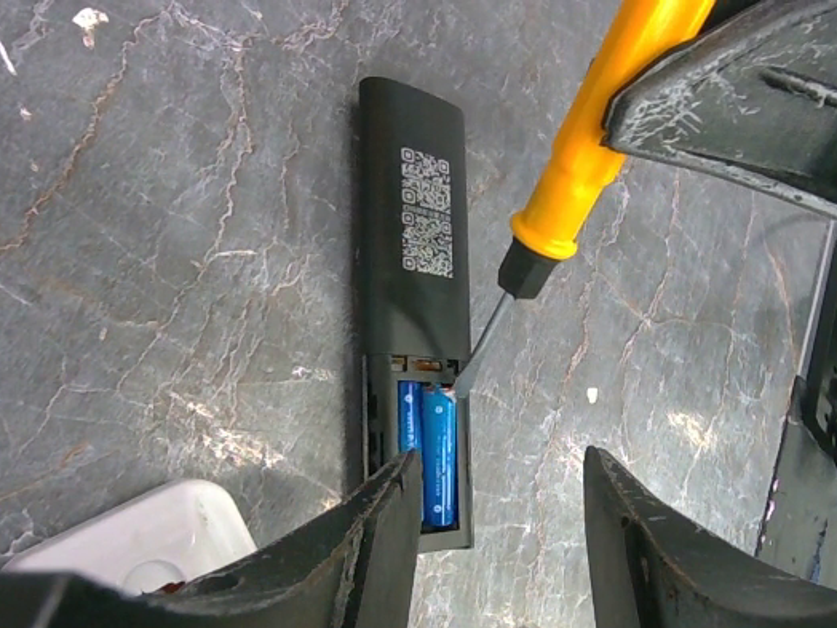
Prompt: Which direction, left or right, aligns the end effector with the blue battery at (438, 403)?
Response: left

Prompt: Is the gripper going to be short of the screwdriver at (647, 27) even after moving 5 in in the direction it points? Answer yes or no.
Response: No

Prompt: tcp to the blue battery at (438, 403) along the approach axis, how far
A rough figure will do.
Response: It's 4 cm.

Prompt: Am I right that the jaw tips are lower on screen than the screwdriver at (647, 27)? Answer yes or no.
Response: Yes.

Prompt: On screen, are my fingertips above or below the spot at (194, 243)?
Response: The fingertips appear below the spot at (194, 243) in the photo.

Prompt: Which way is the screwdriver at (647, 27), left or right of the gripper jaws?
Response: Hmm, right.

